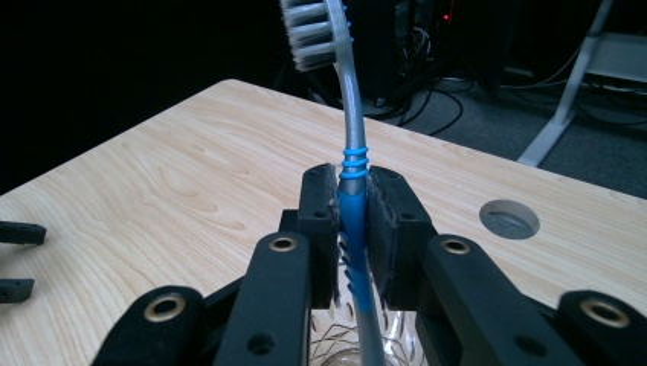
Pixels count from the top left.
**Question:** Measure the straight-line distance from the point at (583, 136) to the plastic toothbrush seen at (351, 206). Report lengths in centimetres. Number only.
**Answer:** 171.9

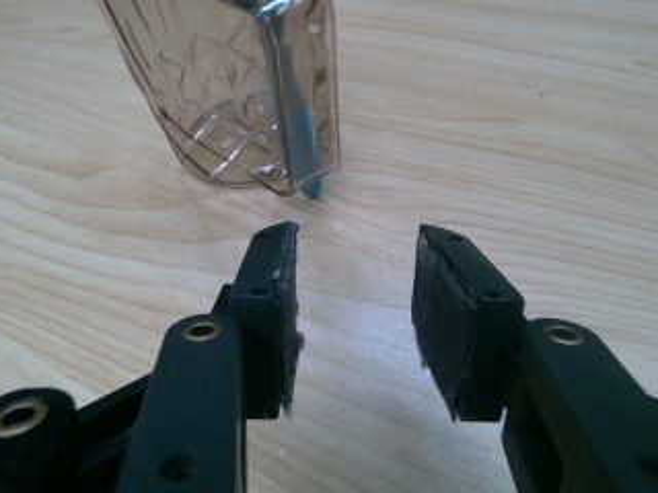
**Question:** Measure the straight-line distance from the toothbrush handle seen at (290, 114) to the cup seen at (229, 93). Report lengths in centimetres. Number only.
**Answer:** 2.2

